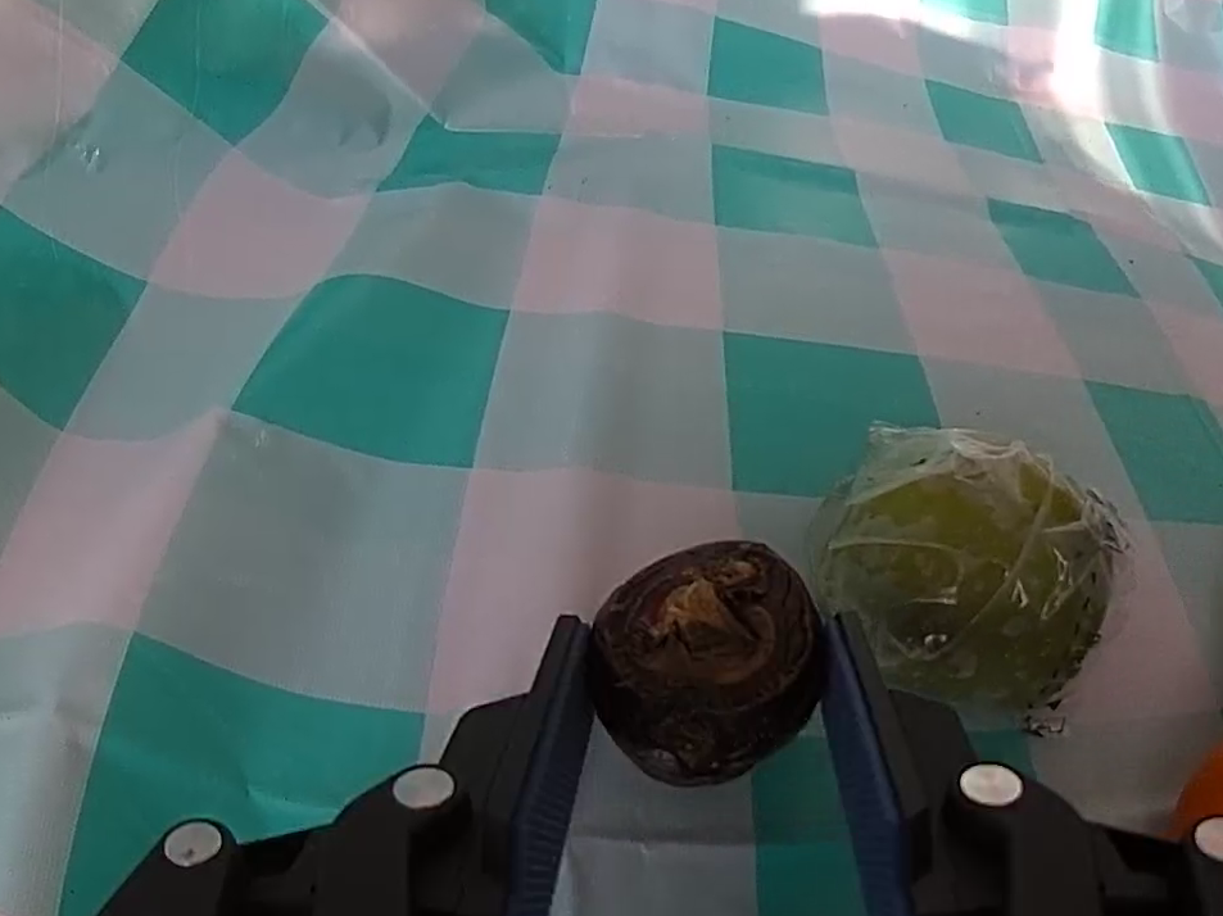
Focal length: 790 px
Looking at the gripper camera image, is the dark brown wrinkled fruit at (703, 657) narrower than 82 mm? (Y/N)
Y.
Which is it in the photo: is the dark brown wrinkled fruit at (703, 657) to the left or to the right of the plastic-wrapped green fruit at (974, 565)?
left
